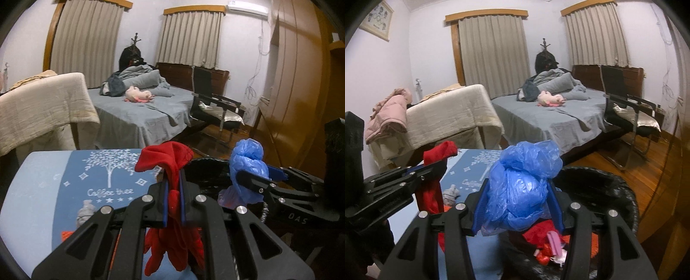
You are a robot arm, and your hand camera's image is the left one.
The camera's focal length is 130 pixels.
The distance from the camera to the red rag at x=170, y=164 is 4.1 in.
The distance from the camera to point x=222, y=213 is 2.7 in.
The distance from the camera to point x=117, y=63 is 98.4 in.
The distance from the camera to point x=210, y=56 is 85.8 in.
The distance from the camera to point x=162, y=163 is 4.1 in.
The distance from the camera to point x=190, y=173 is 18.5 in.
